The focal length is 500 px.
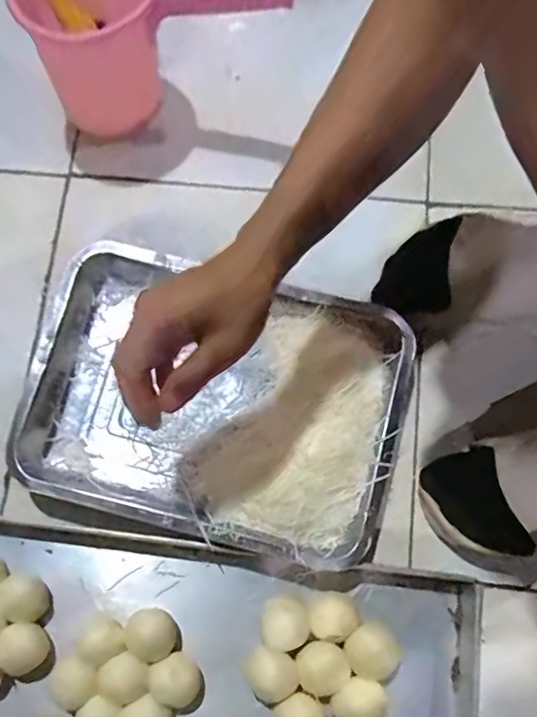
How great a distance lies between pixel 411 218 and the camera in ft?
2.007

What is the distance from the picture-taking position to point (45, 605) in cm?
40.9

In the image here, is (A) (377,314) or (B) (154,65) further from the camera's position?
(B) (154,65)

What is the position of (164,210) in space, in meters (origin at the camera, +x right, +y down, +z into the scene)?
(-0.115, -0.148, 0.583)

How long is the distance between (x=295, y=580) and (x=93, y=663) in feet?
0.648

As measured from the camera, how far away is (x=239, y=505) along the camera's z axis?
1.430 ft

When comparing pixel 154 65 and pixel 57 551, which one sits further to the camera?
pixel 154 65

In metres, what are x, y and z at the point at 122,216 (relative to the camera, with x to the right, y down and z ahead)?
(-0.166, -0.146, 0.596)

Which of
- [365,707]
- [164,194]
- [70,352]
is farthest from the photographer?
[164,194]

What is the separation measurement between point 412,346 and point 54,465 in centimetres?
36.0

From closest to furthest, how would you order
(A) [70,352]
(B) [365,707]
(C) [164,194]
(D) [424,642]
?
(B) [365,707] < (D) [424,642] < (A) [70,352] < (C) [164,194]

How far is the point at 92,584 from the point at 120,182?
442 mm

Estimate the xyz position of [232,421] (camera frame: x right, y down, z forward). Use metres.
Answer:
(-0.037, 0.067, 0.497)

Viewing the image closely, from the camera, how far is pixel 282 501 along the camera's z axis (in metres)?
0.432

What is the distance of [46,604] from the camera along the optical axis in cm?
40.9

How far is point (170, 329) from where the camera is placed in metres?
0.336

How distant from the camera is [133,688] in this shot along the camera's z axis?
37.0cm

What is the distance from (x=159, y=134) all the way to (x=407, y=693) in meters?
0.655

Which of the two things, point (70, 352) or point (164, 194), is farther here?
point (164, 194)

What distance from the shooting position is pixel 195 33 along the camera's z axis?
610mm

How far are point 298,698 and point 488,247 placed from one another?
17.48 inches

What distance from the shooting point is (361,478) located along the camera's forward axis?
454 mm

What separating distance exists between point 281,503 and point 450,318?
9.73 inches
